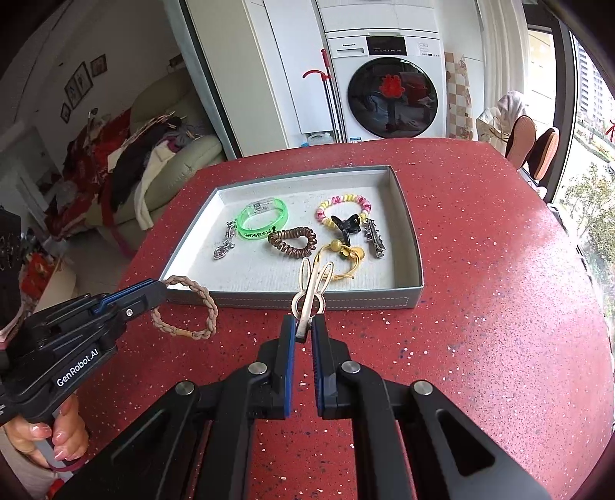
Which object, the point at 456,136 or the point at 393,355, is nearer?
the point at 393,355

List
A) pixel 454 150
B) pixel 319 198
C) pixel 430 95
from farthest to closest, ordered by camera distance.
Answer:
pixel 430 95
pixel 454 150
pixel 319 198

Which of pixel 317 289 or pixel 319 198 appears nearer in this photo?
pixel 317 289

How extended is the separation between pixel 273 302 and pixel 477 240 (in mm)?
253

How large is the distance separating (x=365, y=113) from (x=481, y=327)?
1.27 metres

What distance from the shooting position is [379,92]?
95.2 cm

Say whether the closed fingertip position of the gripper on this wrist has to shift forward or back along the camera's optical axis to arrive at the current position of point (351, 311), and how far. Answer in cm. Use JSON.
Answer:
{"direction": "forward", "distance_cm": 9.0}

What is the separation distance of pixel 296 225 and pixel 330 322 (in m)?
0.14

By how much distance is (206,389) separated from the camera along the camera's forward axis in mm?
68

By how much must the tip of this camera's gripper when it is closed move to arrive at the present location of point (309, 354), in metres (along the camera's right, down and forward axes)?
(0.007, 0.045, 0.072)

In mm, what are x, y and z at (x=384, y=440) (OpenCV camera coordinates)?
(20, 43, 43)

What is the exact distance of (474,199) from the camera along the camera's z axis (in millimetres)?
276

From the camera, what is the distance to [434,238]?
25.0 cm

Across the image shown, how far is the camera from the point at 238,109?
36.70 inches

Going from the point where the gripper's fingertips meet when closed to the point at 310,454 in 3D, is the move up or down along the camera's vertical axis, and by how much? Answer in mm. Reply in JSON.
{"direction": "down", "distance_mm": 115}

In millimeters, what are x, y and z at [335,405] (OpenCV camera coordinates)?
(11, 44, 63)

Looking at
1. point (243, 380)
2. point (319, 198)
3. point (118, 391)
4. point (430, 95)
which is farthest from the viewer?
point (430, 95)

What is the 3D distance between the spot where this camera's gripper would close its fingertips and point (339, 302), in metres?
0.08

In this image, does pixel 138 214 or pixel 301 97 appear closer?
pixel 138 214

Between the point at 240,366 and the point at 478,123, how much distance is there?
1.19 meters

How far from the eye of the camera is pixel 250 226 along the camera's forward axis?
13.17 inches

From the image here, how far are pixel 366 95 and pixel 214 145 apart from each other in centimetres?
84.0

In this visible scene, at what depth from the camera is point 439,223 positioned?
26.4cm

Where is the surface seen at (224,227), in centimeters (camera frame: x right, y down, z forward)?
(-11.8, -5.4, 35.0)

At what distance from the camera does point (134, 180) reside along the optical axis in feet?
3.08

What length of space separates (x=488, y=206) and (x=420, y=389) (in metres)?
0.34

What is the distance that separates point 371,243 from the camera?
0.861 feet
